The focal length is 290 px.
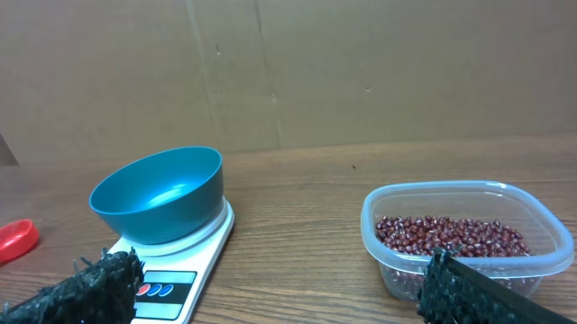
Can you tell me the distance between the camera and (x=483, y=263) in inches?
8.51

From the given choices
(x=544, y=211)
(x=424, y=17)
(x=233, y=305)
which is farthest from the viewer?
(x=424, y=17)

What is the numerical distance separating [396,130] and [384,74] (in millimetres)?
116

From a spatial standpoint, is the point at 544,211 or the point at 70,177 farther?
the point at 70,177

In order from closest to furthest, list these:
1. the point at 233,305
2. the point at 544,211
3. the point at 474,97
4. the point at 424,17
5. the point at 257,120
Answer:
the point at 544,211
the point at 233,305
the point at 424,17
the point at 474,97
the point at 257,120

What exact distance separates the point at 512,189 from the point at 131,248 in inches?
17.09

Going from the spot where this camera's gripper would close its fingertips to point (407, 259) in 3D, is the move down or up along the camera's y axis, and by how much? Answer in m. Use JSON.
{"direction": "down", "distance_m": 0.044}

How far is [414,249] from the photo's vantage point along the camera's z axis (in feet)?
0.89

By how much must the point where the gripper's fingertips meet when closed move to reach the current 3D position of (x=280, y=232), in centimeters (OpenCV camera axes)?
(-0.7, 6.3, 30.3)

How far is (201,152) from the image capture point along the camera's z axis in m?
0.43

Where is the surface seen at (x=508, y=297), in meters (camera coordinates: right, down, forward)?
(0.050, 0.031, 0.065)

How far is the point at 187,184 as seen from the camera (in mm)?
450

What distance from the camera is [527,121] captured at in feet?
1.73

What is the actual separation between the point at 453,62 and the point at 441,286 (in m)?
0.54

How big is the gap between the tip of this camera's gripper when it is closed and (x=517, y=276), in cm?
21.2

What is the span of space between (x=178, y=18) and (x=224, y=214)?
0.42 m

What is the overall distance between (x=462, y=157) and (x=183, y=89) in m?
0.57

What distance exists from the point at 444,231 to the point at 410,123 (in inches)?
12.91

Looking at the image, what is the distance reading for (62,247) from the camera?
447 millimetres

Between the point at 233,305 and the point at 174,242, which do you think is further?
the point at 174,242

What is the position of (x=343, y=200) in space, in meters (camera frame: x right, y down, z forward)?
(0.086, 0.060, 0.442)

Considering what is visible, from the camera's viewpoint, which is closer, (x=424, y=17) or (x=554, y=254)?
(x=554, y=254)

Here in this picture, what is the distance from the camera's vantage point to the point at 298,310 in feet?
0.94

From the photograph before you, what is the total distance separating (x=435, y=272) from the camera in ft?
0.30

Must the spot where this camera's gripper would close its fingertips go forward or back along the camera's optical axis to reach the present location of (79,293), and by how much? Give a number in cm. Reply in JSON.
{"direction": "back", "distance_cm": 2.8}

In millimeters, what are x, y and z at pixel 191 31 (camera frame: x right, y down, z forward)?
(-190, -260, 584)

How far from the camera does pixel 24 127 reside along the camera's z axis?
0.78 metres
